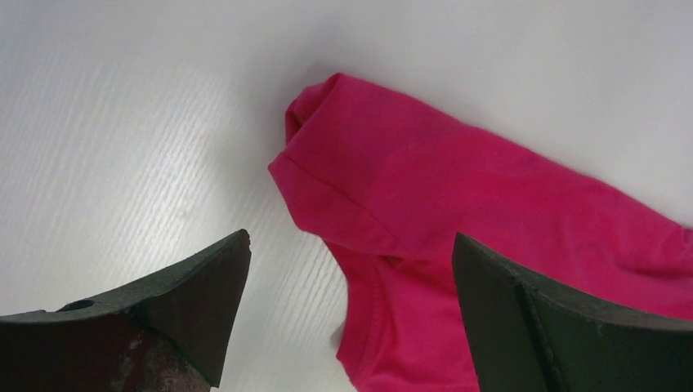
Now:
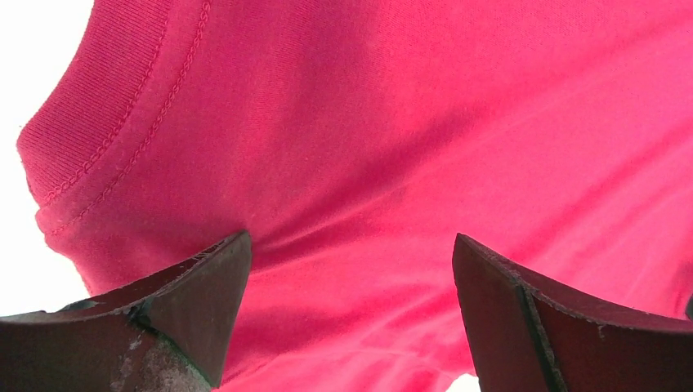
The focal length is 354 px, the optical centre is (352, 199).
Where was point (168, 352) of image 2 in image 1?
on the gripper
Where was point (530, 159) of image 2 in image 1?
hidden
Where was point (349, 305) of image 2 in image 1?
out of view
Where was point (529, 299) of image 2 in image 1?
on the gripper
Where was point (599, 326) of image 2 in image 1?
on the gripper
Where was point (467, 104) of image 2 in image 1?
[427, 273]
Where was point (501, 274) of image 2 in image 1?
on the gripper
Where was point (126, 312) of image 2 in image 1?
on the gripper
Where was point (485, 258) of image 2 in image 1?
on the gripper
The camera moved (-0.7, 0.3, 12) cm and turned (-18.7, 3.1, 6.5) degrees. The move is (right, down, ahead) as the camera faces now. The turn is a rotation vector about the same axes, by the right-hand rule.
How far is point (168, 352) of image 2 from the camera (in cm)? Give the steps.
Match in image 1: it moves with the camera, so can't triangulate
Depth by eye ≈ 8.3 cm
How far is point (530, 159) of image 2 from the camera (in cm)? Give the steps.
Match in image 1: hidden, so can't triangulate
Depth by eye ≈ 19.0 cm
